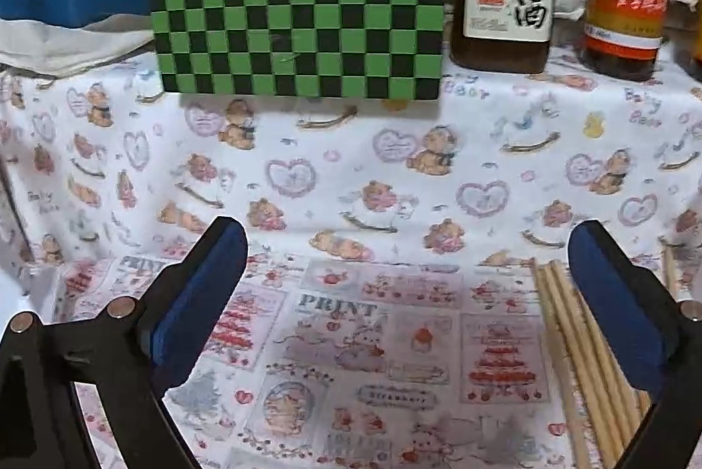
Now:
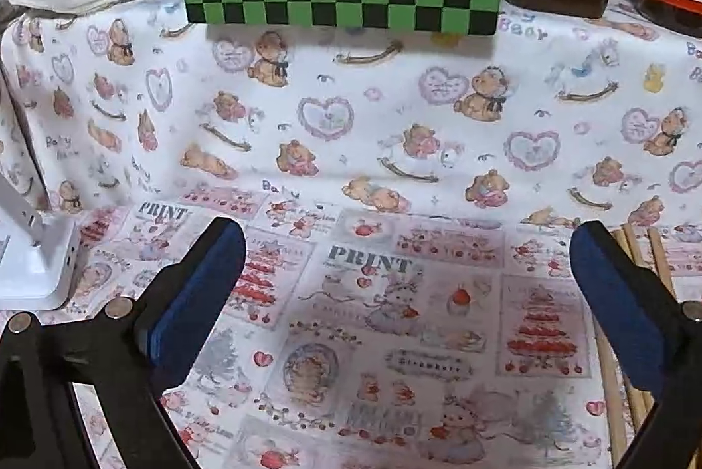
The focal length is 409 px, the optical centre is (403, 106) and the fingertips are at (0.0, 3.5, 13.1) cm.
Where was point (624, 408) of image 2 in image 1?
[584, 427]
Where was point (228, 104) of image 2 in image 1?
[201, 165]
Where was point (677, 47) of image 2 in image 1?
[614, 94]
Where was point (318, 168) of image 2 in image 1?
[286, 223]
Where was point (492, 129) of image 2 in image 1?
[443, 182]
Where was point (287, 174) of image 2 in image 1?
[258, 229]
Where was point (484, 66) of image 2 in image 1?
[432, 126]
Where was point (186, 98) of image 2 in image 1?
[162, 159]
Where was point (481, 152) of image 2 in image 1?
[435, 203]
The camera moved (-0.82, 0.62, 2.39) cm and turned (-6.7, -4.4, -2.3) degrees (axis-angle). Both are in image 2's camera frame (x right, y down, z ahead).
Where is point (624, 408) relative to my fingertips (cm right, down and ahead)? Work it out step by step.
In image 1: (584, 427)
Lens distortion: too large to triangulate
Depth ≈ 14.6 cm
Right of the camera ≈ 11.5 cm
Down from the camera ≈ 15.7 cm
From the fingertips = (right, down, depth) − fingertips = (11.5, 15.7, 14.6) − (0.0, 3.5, 13.1) = (11.5, 12.2, 1.5) cm
Between the fingers? no
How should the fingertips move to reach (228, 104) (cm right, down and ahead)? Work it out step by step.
In image 1: (201, 165)
Lens distortion: too large to triangulate
Depth ≈ 25.9 cm
Right of the camera ≈ -11.9 cm
Down from the camera ≈ -0.1 cm
From the fingertips = (right, down, depth) − fingertips = (-11.9, -0.1, 25.9) − (0.0, 3.5, 13.1) = (-11.9, -3.6, 12.8) cm
Between the fingers? no
